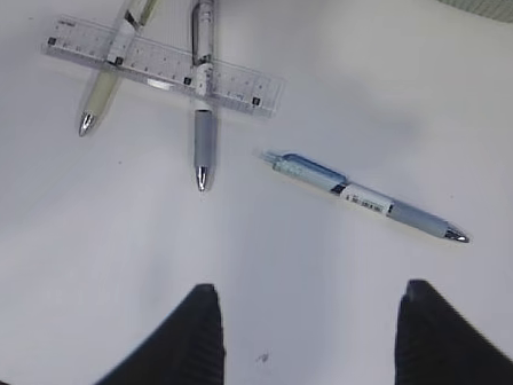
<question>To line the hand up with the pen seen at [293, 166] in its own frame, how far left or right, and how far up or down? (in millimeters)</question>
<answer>left by 3 mm, then down by 74 mm</answer>
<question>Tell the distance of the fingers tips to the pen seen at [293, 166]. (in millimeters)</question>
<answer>about 258 mm</answer>
